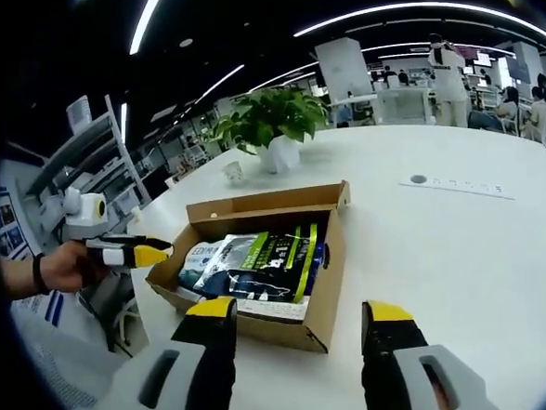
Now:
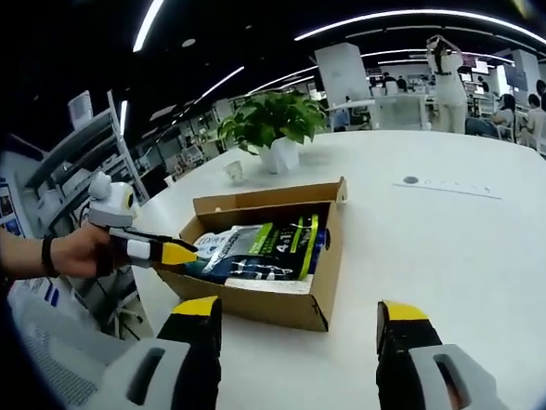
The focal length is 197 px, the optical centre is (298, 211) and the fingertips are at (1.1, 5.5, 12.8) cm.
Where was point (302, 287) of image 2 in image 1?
[297, 311]
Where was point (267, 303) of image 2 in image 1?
[260, 326]
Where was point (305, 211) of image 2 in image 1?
[303, 219]
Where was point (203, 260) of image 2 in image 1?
[196, 273]
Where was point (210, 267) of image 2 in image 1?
[202, 282]
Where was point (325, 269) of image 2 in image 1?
[324, 286]
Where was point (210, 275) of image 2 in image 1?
[202, 292]
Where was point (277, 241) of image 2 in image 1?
[272, 254]
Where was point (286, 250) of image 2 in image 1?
[282, 265]
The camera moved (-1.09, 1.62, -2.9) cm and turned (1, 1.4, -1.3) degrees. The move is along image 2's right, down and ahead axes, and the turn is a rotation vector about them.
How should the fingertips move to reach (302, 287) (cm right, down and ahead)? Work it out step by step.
Match in image 1: (297, 311)
Lens distortion: too large to triangulate
Depth ≈ 19.3 cm
Right of the camera ≈ 0.4 cm
Down from the camera ≈ 7.9 cm
From the fingertips = (right, down, depth) - fingertips = (0.4, 7.9, 19.3) - (1.1, 5.5, 12.8) = (-0.7, 2.4, 6.5) cm
Would the fingertips close on that exact spot? no
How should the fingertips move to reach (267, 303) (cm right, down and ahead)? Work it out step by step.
Match in image 1: (260, 326)
Lens distortion: too large to triangulate
Depth ≈ 19.3 cm
Right of the camera ≈ -3.3 cm
Down from the camera ≈ 9.9 cm
From the fingertips = (right, down, depth) - fingertips = (-3.3, 9.9, 19.3) - (1.1, 5.5, 12.8) = (-4.4, 4.4, 6.5) cm
Would the fingertips close on that exact spot? no
